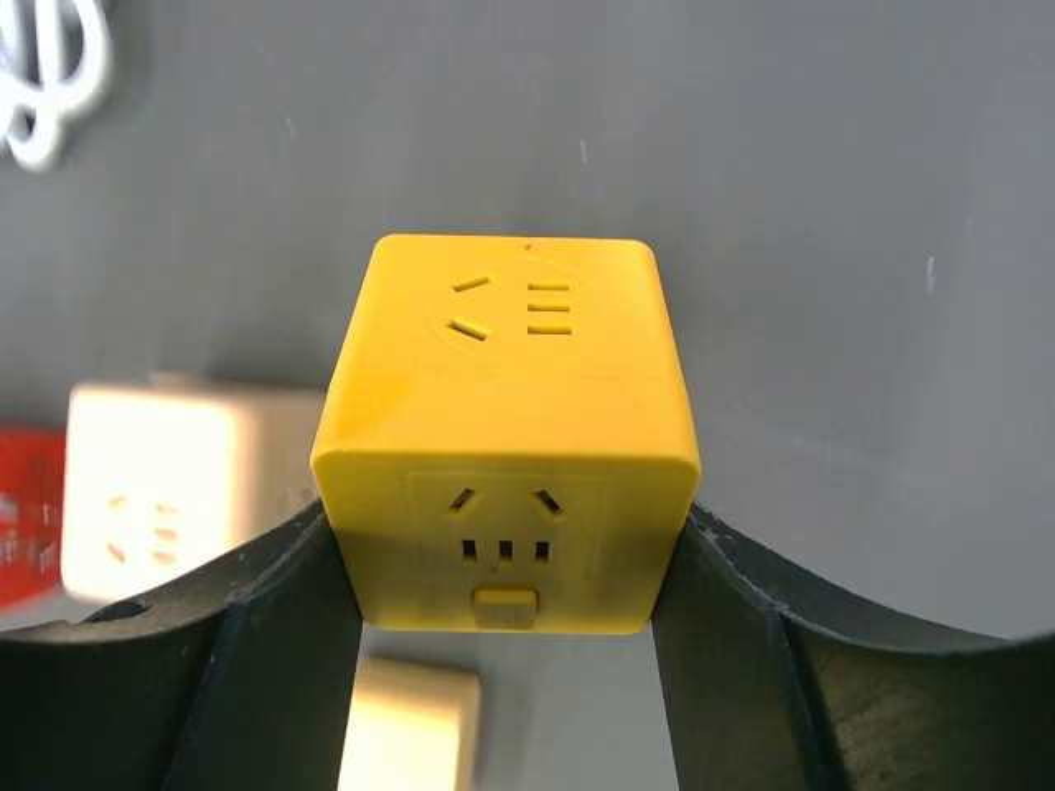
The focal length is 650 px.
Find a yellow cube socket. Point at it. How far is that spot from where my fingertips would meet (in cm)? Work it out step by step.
Where the fingertips would meet: at (511, 488), depth ≈ 14.9 cm
Yellow cube socket: at (506, 457), depth ≈ 9.2 cm
Ahead = object depth − fingertip depth = 9.2 − 14.9 = -5.7 cm
Right of the fingertips ≈ 0.1 cm
Down from the fingertips ≈ -1.2 cm
Straight-line distance = √(ahead² + right² + down²) = √((-5.7)² + 0.1² + (-1.2)²) = 5.8 cm
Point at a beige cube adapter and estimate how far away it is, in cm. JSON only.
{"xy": [185, 468], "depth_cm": 16.8}
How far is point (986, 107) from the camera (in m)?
0.19
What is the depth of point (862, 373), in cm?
19.3
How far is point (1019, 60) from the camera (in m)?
0.18
